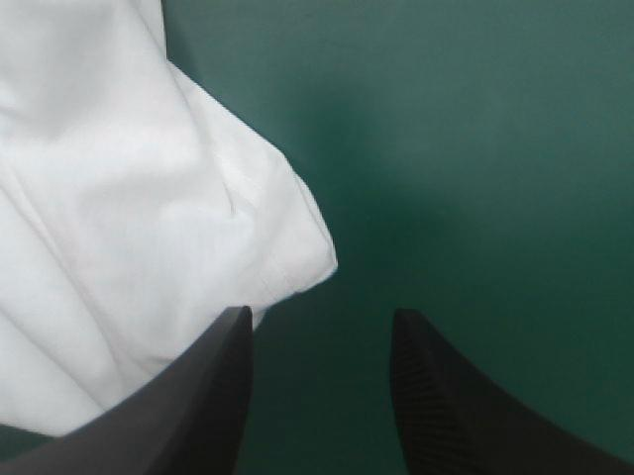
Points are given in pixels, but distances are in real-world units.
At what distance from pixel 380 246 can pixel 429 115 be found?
0.051m

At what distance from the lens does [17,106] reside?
150 mm

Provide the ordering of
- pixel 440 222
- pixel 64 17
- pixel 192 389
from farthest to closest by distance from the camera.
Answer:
pixel 440 222
pixel 64 17
pixel 192 389

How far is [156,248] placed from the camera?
16.5 cm

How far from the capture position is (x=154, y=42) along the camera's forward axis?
0.161m

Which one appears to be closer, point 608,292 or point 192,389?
point 192,389

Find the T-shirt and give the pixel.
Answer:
[119, 197]

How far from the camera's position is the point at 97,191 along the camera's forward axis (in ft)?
0.518

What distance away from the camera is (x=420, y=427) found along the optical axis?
94 mm

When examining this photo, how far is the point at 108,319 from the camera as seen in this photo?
15.7 cm

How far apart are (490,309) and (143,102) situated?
14.6 cm

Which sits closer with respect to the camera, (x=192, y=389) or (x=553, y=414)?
(x=192, y=389)

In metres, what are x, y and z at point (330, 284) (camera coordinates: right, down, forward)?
(0.006, 0.027, 0.187)

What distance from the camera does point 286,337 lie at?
0.628 ft

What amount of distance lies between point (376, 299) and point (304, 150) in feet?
0.206

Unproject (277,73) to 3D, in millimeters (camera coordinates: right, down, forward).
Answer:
(-13, -50, 173)

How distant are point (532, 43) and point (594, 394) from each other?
13.6cm

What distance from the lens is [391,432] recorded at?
0.198 m
